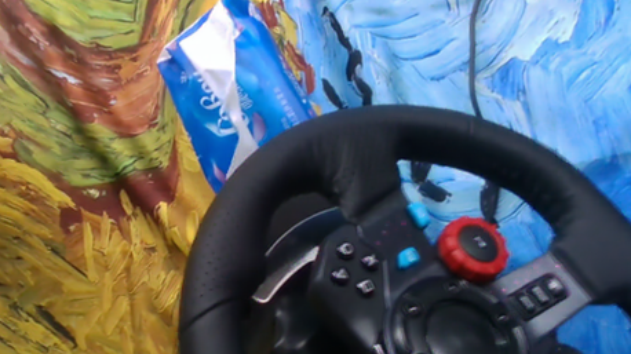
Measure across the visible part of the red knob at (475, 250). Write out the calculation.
Physical size ≈ 3.3 cm
Edge pixels: (441, 233), (504, 264)
Size in the image = sqrt((504 - 441)^2 + (264 - 233)^2) = 70 px
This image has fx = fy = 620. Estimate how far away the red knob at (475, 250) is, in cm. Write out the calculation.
Distance = focal length * physical size / size in the image = 620 * 3.3 / 70 = 29.2 cm
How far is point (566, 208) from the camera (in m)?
0.32
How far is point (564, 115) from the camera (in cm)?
40.8
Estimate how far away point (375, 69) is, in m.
0.46
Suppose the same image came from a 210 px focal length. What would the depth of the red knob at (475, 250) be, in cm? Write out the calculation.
Distance = focal length * physical size / size in the image = 210 * 3.3 / 70 = 9.9 cm
